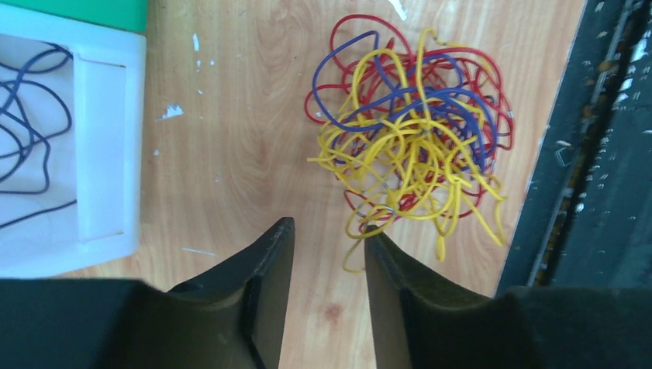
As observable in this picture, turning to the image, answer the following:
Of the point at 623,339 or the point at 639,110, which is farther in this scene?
the point at 639,110

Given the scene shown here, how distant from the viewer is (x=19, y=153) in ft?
0.661

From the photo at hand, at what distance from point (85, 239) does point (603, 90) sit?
1.021ft

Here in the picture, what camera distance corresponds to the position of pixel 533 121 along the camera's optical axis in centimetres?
20.0

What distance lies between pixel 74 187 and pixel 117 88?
9.0 centimetres

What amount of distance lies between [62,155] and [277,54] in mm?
144

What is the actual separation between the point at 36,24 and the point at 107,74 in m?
0.029

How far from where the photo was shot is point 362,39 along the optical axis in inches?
7.34

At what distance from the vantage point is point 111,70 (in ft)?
0.510

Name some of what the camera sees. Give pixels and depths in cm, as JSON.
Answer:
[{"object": "white bin", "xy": [105, 146], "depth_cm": 16.6}, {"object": "black rail", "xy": [601, 153], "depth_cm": 20.7}]

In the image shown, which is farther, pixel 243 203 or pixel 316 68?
pixel 243 203

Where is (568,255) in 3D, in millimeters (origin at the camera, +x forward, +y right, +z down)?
(230, 171, 50)

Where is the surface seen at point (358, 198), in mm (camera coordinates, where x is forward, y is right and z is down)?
(216, 21, 9)

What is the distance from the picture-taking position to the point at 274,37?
0.186 metres

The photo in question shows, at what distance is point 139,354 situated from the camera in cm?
3.7

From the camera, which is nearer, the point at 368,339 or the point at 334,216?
the point at 334,216

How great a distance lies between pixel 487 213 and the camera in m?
0.220

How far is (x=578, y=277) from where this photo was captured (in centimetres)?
23.5
